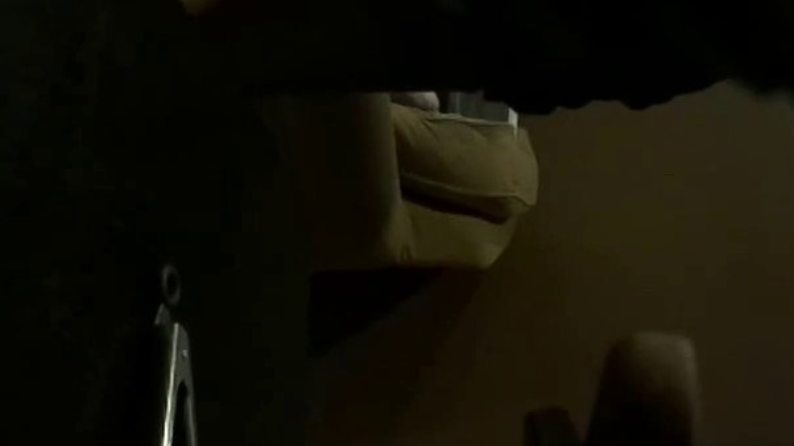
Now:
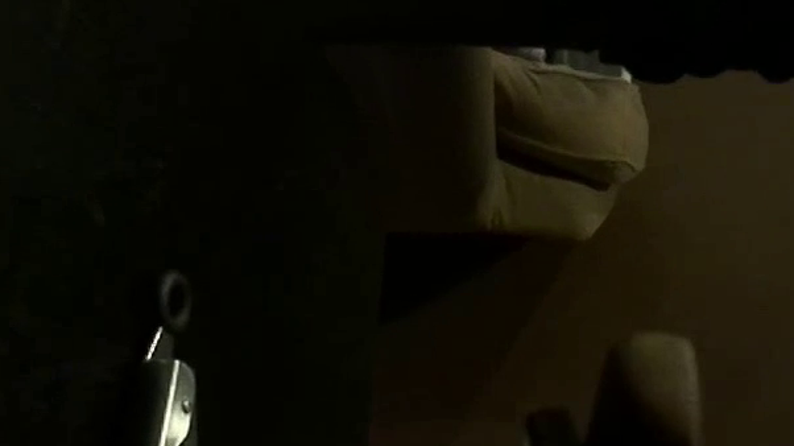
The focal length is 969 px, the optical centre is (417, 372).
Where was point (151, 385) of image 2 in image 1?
[161, 344]
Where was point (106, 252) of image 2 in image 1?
[124, 250]
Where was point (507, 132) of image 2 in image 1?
[408, 174]
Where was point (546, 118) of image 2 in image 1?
[443, 160]
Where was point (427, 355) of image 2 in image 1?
[351, 385]
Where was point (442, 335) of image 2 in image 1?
[363, 366]
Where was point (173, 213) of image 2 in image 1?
[163, 225]
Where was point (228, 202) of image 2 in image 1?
[198, 220]
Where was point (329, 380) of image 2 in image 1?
[276, 357]
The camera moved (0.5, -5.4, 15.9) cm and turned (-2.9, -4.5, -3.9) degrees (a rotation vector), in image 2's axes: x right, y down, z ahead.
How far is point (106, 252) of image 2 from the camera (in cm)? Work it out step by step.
Same point in image 1: (124, 250)
Lens distortion: small
With the camera's turn undone = (124, 250) rotated by (2.9, 4.5, 3.9) degrees = (214, 186)
Parallax in x = 214 − 106 = 108 px
Pixels from centre = 214 − 417 = -203 px
Depth = (focal length × move right − pixels from centre × move ahead) / parallax = (969 × 0.5 − (-203) × 15.9) / 108 = (484.5 − (-3227.7)) / 108 = 3712.2 / 108 = 34.4 cm
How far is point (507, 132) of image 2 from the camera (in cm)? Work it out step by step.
Same point in image 1: (408, 174)
Lens distortion: small
With the camera's turn undone = (408, 174) rotated by (2.9, 4.5, 3.9) degrees = (500, 124)
Parallax in y = 124 − 132 = -8 px, too small to triangulate
Depth ≈ 162.0 cm
